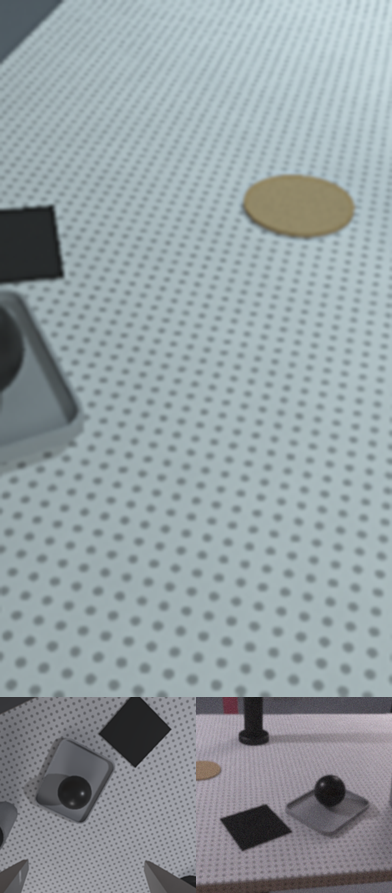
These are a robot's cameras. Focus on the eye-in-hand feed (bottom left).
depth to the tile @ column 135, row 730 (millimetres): 395
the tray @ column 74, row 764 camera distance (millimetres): 404
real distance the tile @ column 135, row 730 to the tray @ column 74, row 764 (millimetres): 135
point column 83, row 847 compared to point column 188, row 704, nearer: point column 188, row 704
